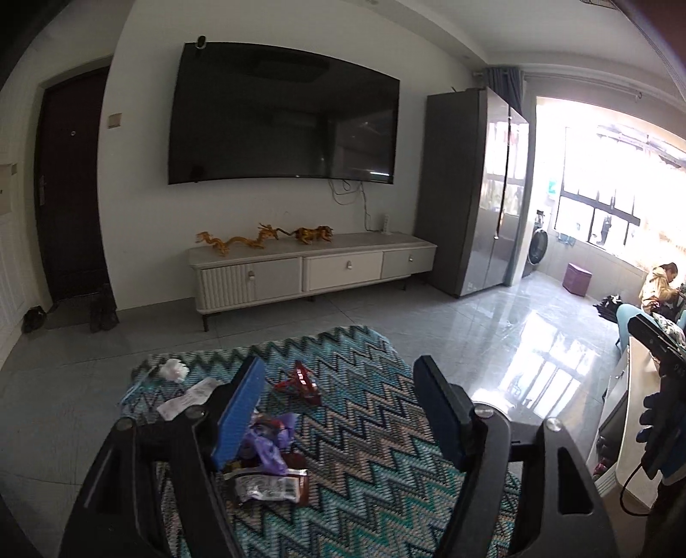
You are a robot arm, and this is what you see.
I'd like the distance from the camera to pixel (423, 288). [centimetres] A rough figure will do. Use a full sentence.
From where the picture was taken, pixel (423, 288) is about 218 centimetres away.
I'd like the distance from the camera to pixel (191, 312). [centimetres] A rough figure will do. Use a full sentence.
From where the picture was taken, pixel (191, 312) is about 151 centimetres away.
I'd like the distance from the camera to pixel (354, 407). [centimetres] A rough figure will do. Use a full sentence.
From where the picture was taken, pixel (354, 407) is about 44 centimetres away.
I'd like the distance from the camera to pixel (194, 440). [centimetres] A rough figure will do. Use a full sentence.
From where the picture was taken, pixel (194, 440) is about 6 centimetres away.
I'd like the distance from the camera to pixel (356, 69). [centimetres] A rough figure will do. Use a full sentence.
From where the picture was taken, pixel (356, 69) is about 134 centimetres away.
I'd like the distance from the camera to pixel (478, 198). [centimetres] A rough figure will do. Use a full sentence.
From where the picture was taken, pixel (478, 198) is about 166 centimetres away.
